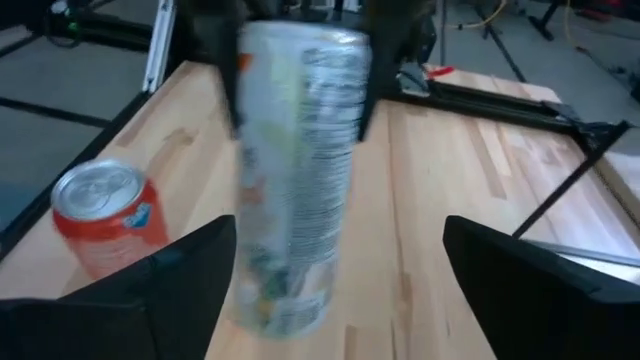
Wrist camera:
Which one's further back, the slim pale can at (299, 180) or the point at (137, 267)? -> the slim pale can at (299, 180)
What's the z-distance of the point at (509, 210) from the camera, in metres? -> roughly 0.435 m
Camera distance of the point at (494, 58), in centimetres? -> roughly 292.6 cm
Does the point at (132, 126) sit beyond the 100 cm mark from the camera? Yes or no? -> no
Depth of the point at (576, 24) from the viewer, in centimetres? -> roughly 402.7 cm
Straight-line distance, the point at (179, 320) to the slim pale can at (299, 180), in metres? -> roughly 0.082 m
